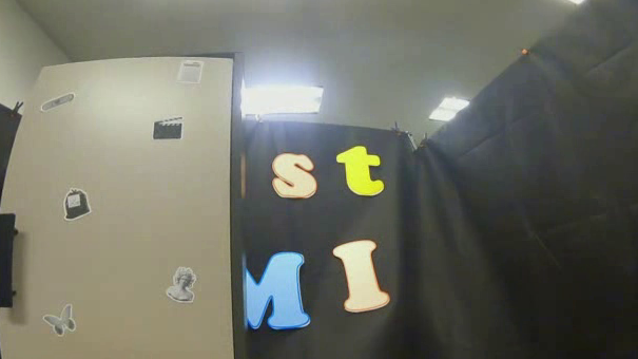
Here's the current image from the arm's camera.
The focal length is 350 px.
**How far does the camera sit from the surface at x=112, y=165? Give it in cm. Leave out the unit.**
38.9

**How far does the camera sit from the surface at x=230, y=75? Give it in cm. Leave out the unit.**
53.6

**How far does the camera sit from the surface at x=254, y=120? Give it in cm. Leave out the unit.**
153.2

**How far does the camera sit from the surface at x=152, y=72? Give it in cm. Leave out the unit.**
47.8

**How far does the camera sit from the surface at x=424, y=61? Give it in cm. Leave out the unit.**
280.6

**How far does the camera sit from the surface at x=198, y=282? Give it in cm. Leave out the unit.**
38.6

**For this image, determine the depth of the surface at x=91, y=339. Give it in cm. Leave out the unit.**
28.9

